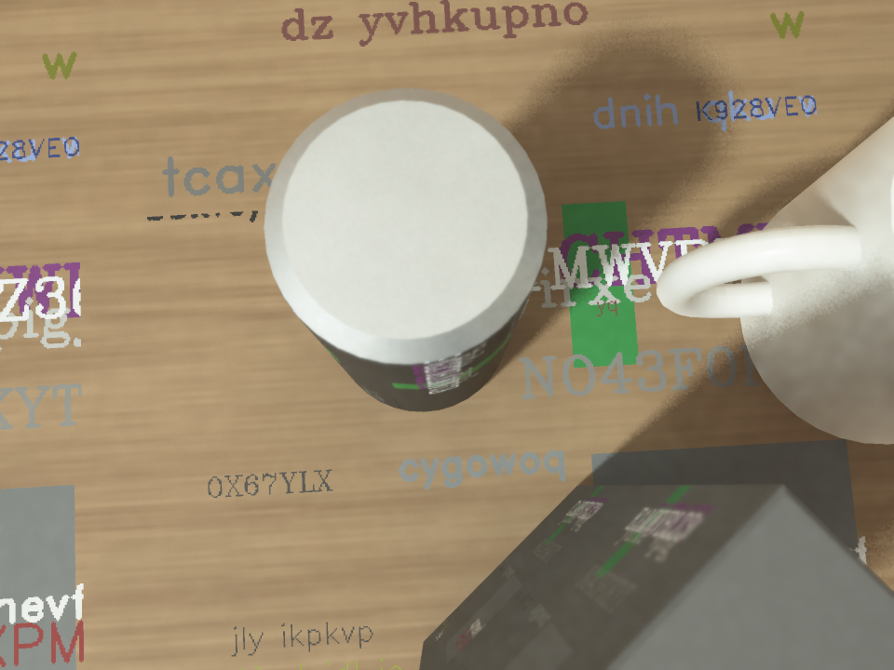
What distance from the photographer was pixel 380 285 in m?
0.19

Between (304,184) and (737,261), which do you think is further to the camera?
(737,261)

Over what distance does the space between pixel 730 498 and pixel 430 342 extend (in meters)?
0.07

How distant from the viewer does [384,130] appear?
195 mm

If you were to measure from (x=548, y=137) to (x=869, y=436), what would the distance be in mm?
132

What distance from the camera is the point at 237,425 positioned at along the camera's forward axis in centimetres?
32.1

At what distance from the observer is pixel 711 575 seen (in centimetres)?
12.1

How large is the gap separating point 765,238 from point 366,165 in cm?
9.4

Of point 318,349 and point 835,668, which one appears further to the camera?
point 318,349

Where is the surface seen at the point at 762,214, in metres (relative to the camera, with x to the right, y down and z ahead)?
(0.099, -0.038, 0.331)

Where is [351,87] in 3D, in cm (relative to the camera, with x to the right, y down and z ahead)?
(-3.1, -7.9, 33.7)

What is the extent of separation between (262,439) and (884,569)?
0.19 m

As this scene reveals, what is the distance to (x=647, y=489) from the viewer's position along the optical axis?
0.663 ft

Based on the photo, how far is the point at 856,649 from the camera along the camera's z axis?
0.393 feet

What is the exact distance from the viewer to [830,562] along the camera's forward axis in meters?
0.12

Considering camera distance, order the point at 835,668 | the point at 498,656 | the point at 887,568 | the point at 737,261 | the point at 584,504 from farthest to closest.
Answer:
the point at 887,568
the point at 584,504
the point at 737,261
the point at 498,656
the point at 835,668

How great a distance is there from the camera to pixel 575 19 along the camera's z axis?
340 millimetres

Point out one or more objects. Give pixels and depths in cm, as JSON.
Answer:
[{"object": "mug", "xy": [813, 314], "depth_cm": 26.6}]
